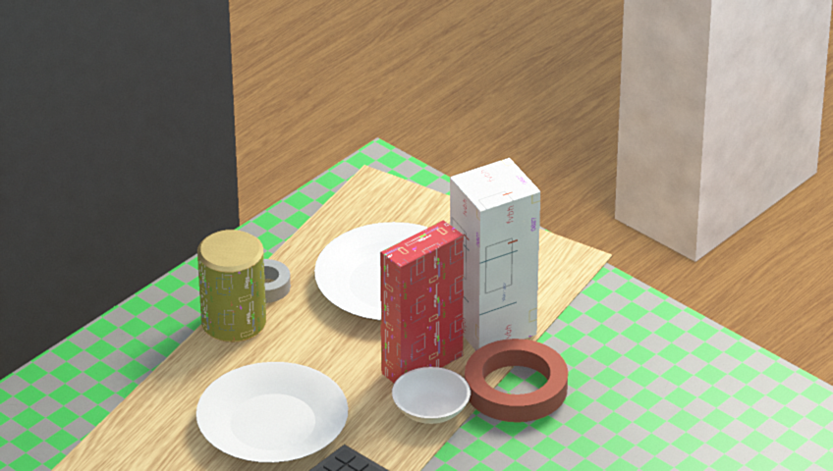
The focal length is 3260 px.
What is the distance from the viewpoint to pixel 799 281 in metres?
5.01

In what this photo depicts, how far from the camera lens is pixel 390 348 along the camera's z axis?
3.60m

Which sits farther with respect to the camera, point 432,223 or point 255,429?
point 432,223

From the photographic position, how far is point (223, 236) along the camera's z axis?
366.3cm

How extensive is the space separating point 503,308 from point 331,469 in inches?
11.60

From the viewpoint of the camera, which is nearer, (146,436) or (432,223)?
(146,436)

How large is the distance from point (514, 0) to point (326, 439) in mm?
2189

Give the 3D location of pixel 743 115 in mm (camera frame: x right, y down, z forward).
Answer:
(496, -183, 4956)

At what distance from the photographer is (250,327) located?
3.68m

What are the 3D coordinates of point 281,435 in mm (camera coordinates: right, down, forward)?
(-147, 218, 3559)

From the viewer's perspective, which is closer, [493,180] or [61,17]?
[493,180]

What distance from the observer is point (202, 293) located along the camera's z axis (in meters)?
3.66

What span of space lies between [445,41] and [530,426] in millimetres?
2014

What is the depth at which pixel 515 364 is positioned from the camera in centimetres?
365.3

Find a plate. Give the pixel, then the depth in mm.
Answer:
(272, 411), 3589 mm

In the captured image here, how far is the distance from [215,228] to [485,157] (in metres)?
1.05

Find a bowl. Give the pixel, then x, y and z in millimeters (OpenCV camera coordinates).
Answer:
[430,394], at (16, 177, 3610)

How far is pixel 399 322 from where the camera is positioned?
3.56 m

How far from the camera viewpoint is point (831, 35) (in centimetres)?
552.7
